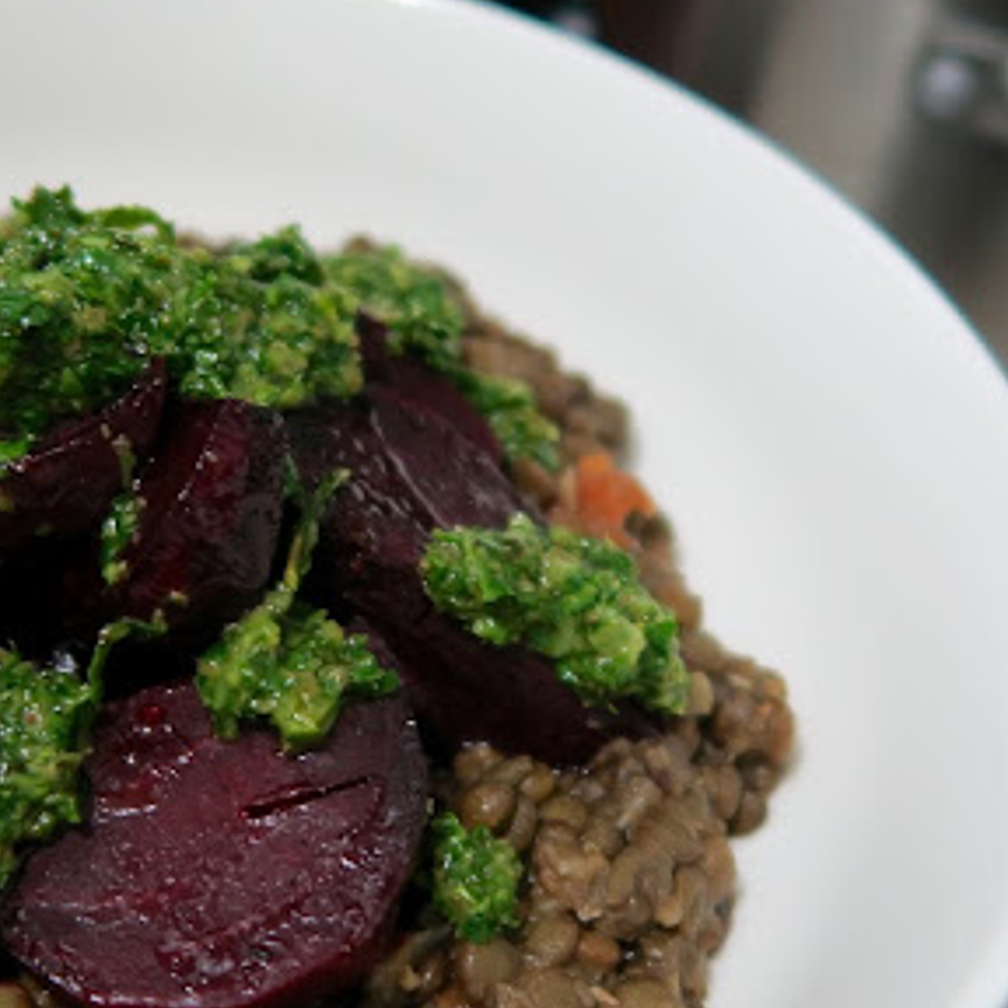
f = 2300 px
Find the depth of the chopped herb sauce at (22, 330). -> about 27.6 cm
Okay, pixel (764, 71) versus the food in bowl: which one's closer to the camera? -> the food in bowl
Report the depth value at the dark red beet slice at (222, 869). -> about 28.1 cm
What is the true 3D distance from pixel (764, 71) to the chopped herb sauce at (22, 330)? -> about 22.5 cm
Find the depth of pixel (796, 54). -> about 44.6 cm
